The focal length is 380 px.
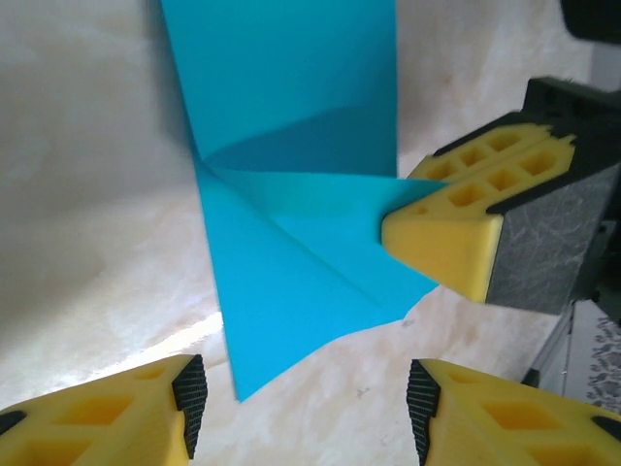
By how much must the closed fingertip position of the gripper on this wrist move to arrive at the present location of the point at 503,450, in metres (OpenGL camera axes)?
(0.028, 0.004, 0.040)

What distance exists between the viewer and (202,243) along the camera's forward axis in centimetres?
13.3

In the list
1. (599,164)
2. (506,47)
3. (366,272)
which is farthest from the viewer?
(506,47)

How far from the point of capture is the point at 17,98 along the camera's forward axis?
92 millimetres

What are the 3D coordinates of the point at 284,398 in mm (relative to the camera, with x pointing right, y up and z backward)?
(-9, -75, -176)

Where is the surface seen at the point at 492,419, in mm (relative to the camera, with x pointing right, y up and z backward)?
(31, -30, -62)

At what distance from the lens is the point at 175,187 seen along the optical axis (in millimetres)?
123

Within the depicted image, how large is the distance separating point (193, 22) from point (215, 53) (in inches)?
0.43

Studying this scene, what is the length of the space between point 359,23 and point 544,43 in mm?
279

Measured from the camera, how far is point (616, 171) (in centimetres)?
10.4

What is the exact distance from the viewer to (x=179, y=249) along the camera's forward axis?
128mm

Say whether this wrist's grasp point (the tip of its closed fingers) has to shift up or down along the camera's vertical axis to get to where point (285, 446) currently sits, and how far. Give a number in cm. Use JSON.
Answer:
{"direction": "down", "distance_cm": 6.6}

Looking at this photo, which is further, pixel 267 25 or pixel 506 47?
pixel 506 47

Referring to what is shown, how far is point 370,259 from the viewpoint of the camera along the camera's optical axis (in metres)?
0.15

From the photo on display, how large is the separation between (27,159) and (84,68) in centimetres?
2.8

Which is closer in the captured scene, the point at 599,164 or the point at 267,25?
the point at 599,164

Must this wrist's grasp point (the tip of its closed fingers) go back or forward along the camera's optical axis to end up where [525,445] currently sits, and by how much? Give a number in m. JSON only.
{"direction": "back", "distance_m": 0.037}

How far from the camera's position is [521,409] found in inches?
2.74

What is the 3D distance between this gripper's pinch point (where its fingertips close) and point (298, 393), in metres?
0.10

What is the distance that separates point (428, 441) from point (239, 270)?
8.9 centimetres

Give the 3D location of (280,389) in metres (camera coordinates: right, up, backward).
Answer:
(-0.011, -0.070, -0.173)

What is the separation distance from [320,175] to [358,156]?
63 mm

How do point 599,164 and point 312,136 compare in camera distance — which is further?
point 312,136

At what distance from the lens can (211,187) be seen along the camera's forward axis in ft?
0.43

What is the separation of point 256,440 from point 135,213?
0.374 feet

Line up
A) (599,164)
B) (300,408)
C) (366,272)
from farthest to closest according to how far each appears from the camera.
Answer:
(300,408) → (366,272) → (599,164)

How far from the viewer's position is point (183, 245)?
0.13m
